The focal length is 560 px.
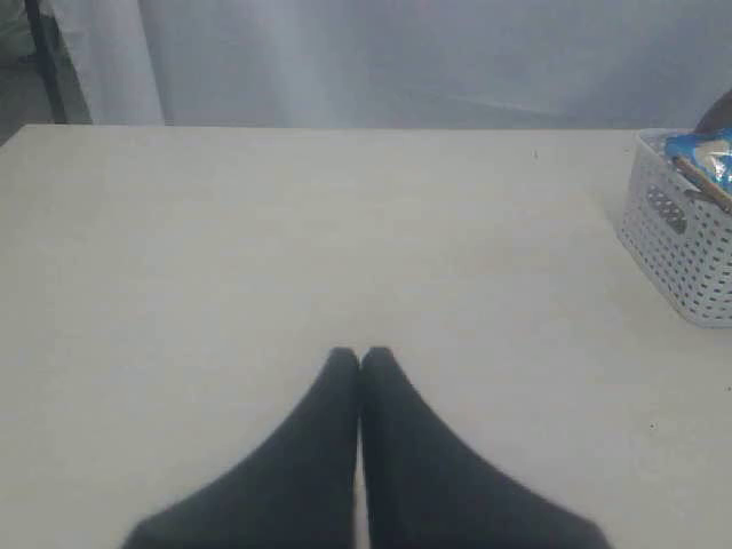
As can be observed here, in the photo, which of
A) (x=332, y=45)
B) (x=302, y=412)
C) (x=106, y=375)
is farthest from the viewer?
(x=332, y=45)

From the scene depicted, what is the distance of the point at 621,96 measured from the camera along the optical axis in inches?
31.65

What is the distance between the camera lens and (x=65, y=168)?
0.601 metres

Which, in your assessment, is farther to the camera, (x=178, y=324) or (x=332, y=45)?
(x=332, y=45)

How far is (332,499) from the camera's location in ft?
0.201

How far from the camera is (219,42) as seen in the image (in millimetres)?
733

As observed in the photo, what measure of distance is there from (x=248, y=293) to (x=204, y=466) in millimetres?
149

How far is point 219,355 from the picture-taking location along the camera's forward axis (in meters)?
0.379

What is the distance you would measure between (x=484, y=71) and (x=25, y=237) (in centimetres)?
58.5

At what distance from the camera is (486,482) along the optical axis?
6.6 centimetres

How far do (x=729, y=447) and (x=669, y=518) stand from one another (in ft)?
0.226

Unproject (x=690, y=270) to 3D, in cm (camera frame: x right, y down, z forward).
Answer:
(22.9, 1.5, 40.0)

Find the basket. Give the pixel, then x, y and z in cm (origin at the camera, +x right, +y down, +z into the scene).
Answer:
(687, 246), at (22.9, -0.2, 40.1)

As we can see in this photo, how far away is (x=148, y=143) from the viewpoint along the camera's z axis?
2.155 feet

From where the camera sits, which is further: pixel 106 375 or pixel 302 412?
pixel 106 375

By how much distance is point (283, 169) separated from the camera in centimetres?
61.0

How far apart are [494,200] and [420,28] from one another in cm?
30.0

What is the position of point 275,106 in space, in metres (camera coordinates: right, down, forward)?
(-0.123, -0.197, 0.783)
